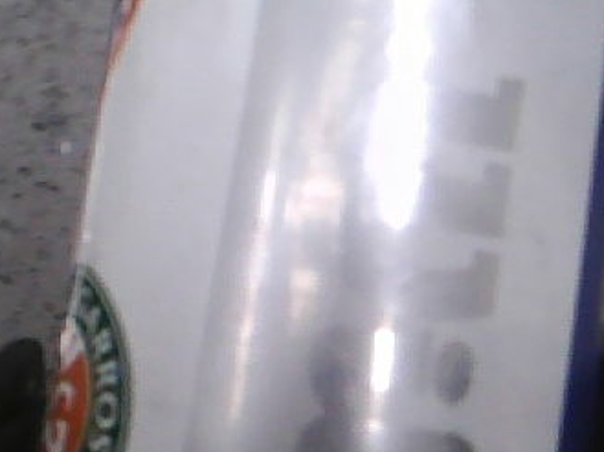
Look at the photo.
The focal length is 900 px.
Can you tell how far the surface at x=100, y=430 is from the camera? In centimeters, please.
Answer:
Depth: 8.4 cm.
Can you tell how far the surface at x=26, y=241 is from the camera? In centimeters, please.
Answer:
Depth: 20.2 cm.
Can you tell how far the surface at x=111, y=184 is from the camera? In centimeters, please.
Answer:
Depth: 8.6 cm.
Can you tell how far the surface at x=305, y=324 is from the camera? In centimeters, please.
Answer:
Depth: 8.1 cm.
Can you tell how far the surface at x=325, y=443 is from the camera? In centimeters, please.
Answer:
Depth: 8.2 cm.
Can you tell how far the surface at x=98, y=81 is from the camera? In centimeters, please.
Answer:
Depth: 20.9 cm.
